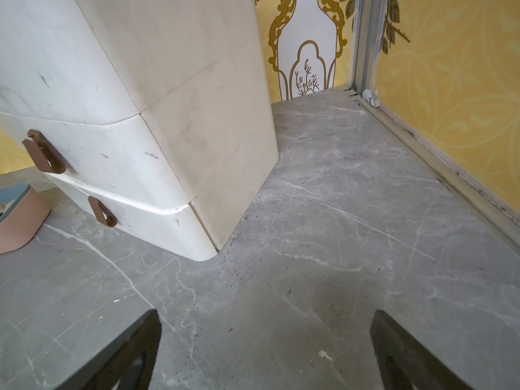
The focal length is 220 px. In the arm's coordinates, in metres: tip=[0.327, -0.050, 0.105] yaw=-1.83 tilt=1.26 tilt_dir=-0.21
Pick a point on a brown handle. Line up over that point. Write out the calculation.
Brown handle: at (99, 209)
Where the gripper would land: (280, 370)
Error right in the image ≈ -0.191 m
Error up in the image ≈ 0.130 m
Image right, in the arm's axes = (cos(yaw), sin(yaw)) = (cos(-1.83), sin(-1.83)) = (-0.256, -0.967)
Image up, in the arm's axes = (-sin(yaw), cos(yaw)) = (0.967, -0.256)
Move = error right · image right + error up · image up = -0.191 · (-0.256, -0.967) + 0.130 · (0.967, -0.256) = (0.175, 0.151) m
Target = tip + move = (0.327, -0.050) + (0.175, 0.151) = (0.502, 0.101) m
Distance to move = √(0.175² + 0.151²) = 0.231 m
Lined up before the move (within 0.02 m)? 0.231 ≥ 0.02, so no
